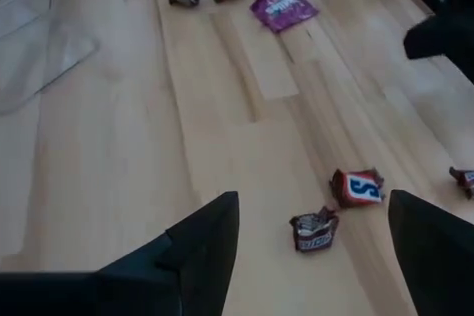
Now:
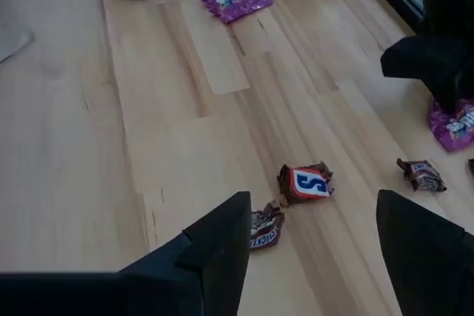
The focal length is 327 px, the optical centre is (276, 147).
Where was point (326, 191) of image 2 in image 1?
[378, 196]
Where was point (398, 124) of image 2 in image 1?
[448, 133]
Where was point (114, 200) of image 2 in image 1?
[174, 198]
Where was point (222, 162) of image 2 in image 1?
[275, 165]
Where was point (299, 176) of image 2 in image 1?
[352, 181]
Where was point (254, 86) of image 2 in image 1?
[303, 92]
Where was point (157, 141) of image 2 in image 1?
[213, 143]
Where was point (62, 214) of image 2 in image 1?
[127, 209]
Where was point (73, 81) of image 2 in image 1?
[134, 86]
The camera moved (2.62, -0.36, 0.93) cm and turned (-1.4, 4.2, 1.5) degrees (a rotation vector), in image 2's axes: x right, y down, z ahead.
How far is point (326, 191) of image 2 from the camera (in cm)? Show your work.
In image 1: (378, 196)
Lens distortion: small
Corrected for the turn = (378, 196) rotated by (1.4, -4.2, -1.5) degrees = (353, 185)
Shift in x = 353 - 326 = 27 px
Pixels from centre = 353 - 276 = 77 px
Depth = (focal length * move right - pixels from centre * move ahead) / shift = (327 * 2.62 - 77 * 0.93) / 27 = (856.74 - 71.61) / 27 = 785.13 / 27 = 29.1 cm
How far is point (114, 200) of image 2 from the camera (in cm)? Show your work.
In image 1: (174, 198)
Lens distortion: small
Corrected for the turn = (174, 198) rotated by (1.4, -4.2, -1.5) degrees = (149, 194)
Shift in x = 149 - 114 = 35 px
Pixels from centre = 149 - 276 = -127 px
Depth = (focal length * move right - pixels from centre * move ahead) / shift = (327 * 2.62 - (-127) * 0.93) / 35 = (856.74 - (-118.11)) / 35 = 974.85 / 35 = 27.9 cm
